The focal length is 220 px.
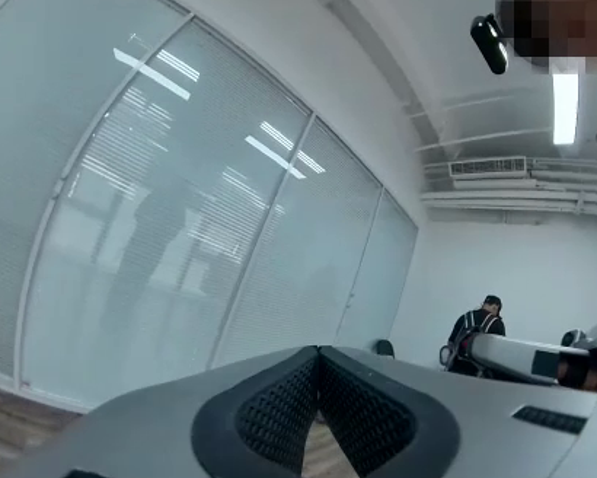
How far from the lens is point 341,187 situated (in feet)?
5.557

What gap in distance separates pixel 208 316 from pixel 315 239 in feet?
2.831

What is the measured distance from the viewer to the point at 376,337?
217.7cm

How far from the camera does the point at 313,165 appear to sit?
151.9 centimetres

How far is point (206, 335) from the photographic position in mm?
1151

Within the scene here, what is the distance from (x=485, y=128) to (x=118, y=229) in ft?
10.921

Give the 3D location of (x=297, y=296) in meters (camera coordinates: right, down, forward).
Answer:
(-0.008, 0.404, 1.512)

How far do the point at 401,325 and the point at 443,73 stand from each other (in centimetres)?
281.5

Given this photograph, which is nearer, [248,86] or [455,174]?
[248,86]

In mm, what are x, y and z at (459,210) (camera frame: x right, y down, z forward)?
(2076, -381, 2424)

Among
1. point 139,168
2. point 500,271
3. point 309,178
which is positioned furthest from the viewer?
point 500,271

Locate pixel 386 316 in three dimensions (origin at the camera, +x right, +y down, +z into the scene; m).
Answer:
(0.981, 0.880, 2.268)

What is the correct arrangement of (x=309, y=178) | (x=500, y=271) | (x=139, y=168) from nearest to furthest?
(x=139, y=168) → (x=309, y=178) → (x=500, y=271)

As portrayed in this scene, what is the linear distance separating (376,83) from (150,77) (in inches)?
79.21

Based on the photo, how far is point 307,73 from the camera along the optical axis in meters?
1.415

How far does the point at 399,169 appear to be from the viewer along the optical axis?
2.222 meters

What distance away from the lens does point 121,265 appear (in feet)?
2.911

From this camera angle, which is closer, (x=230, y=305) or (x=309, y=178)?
(x=230, y=305)

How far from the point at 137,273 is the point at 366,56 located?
2622 mm

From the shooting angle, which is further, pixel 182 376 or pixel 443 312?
pixel 443 312

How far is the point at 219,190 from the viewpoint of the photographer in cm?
115.6

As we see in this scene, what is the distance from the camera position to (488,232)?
2068 mm

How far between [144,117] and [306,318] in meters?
1.581
